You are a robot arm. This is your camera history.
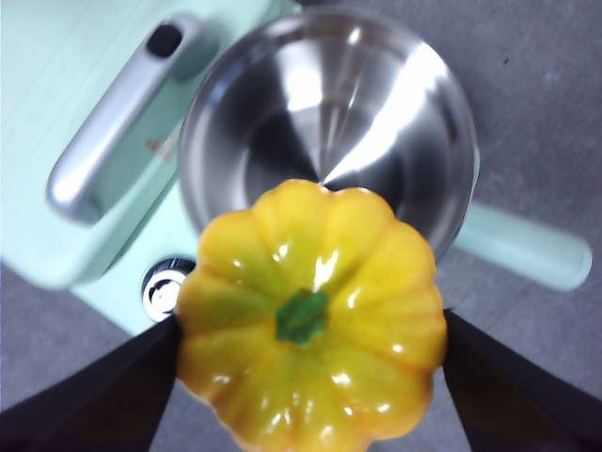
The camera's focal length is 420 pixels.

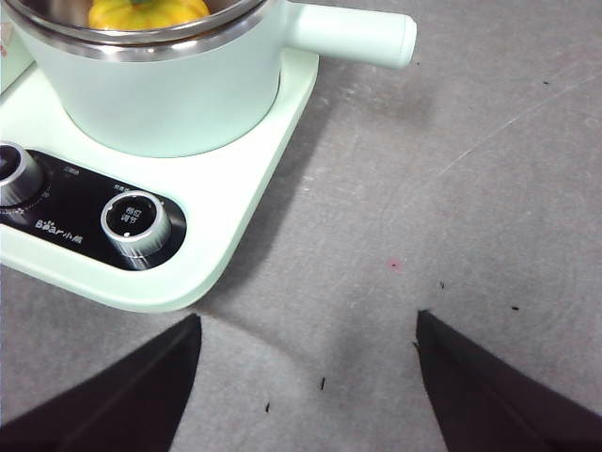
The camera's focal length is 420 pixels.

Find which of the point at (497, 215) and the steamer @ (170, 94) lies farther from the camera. point at (497, 215)
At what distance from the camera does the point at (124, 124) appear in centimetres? 25.0
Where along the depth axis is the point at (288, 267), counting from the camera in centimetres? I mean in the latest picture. 30.8
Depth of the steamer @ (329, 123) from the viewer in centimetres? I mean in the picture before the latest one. 26.4
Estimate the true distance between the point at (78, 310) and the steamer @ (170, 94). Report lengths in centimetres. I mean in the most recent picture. 15.7
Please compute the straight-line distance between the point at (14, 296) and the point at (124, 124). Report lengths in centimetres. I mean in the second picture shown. 14.1
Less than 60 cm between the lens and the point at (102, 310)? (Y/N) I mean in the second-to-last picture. Y
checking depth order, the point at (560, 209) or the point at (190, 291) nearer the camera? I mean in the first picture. point at (190, 291)
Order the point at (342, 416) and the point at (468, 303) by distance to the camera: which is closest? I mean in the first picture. point at (342, 416)
